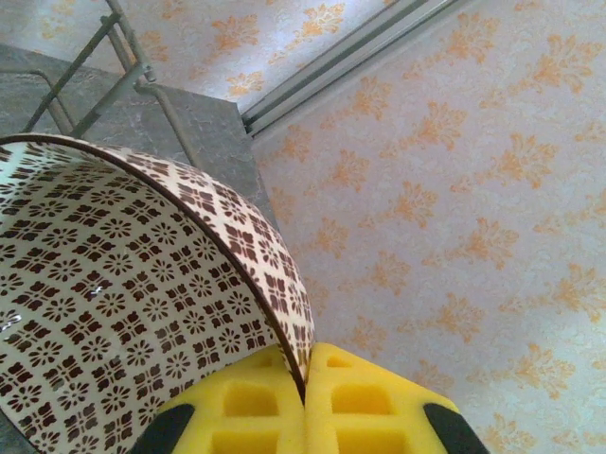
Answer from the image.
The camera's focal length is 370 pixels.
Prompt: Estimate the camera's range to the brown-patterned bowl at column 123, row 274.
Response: 0.135 m

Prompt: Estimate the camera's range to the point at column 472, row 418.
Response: 0.429 m

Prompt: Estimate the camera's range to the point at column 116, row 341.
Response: 0.138 m

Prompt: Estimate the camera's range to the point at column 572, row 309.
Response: 0.367 m

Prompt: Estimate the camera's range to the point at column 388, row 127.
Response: 0.451 m

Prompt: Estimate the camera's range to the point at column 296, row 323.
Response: 0.077 m

